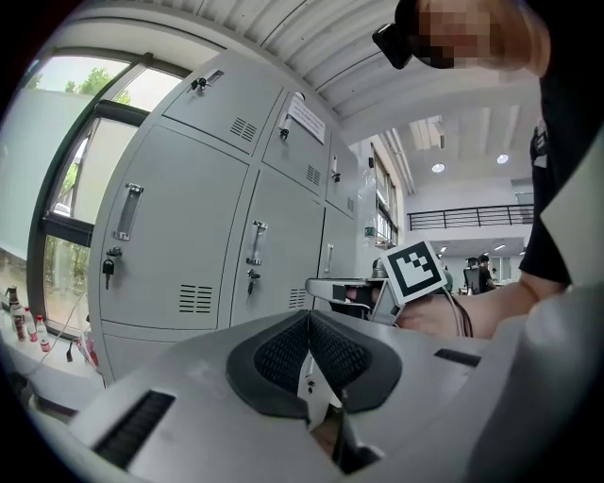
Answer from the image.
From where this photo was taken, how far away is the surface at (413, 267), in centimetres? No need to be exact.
Approx. 14 centimetres
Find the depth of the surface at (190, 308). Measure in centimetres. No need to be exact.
Approx. 24 centimetres
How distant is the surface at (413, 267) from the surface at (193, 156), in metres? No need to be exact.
Approx. 0.44 metres
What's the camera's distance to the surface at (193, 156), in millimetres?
Approx. 241 millimetres
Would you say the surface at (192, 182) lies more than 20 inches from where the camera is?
Nope
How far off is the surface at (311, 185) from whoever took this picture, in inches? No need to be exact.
Approx. 20 inches
